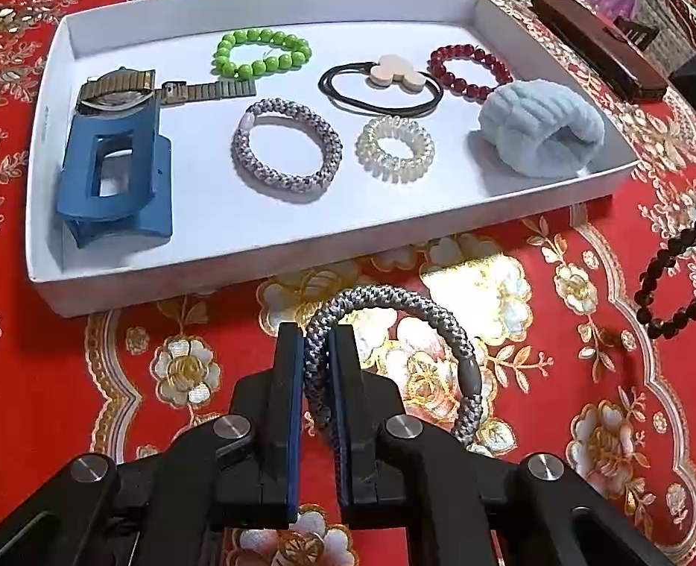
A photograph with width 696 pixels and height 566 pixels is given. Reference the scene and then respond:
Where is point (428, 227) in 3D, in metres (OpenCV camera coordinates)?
(0.036, -0.025, 0.204)

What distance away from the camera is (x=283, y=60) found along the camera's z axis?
0.857ft

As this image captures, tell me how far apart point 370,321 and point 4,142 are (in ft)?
0.76

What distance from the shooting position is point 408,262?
216 mm

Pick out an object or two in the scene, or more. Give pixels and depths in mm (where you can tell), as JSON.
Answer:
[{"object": "gold-link wristwatch", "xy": [115, 91], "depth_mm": 217}, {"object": "shallow white cardboard tray", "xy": [139, 268], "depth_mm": 154}, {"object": "grey braided cord bracelet", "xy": [422, 331]}, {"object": "silver braided bracelet", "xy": [287, 145]}, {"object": "beige wooden charm", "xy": [393, 68], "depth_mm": 275}, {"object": "black bead bracelet", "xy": [682, 277]}]

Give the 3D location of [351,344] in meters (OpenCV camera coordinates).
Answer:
(0.001, 0.015, 0.112)

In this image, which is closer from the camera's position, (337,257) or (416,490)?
(416,490)

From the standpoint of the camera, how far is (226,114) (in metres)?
0.24

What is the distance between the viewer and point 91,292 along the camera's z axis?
6.18 inches

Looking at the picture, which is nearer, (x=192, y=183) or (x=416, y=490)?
(x=416, y=490)

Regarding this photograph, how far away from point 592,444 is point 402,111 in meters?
0.21

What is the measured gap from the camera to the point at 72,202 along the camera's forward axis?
0.540ft

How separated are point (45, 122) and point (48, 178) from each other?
0.03 meters

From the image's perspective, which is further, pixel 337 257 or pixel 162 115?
pixel 162 115

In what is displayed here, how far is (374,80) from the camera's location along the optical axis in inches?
10.66

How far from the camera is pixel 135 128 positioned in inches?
7.47

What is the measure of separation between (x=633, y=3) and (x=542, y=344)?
2.47 m

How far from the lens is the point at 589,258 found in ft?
0.79
